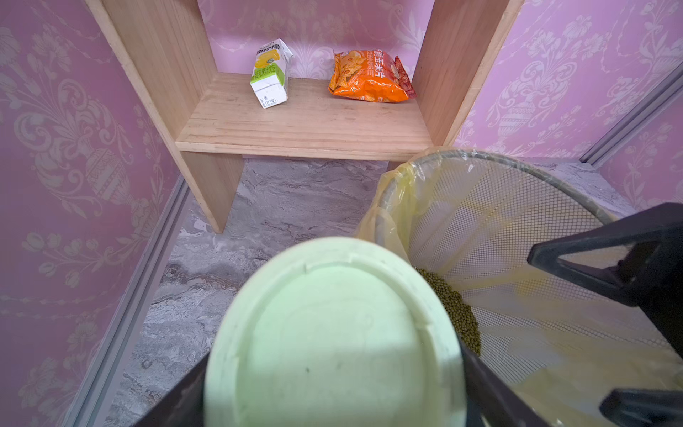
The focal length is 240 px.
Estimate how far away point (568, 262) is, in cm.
16.2
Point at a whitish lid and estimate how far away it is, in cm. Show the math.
Pixel: (335, 349)
Endpoints: (218, 332), (454, 332)
Apparent size = 454 - 218 = 236 px
True size ≈ 7.4 cm
Distance from the camera = focal length × true size / apparent size = 240 × 7.4 / 236 = 7.5 cm
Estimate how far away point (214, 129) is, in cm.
35.0
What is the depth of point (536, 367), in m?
0.260
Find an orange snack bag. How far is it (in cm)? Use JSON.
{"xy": [368, 77], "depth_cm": 38.8}
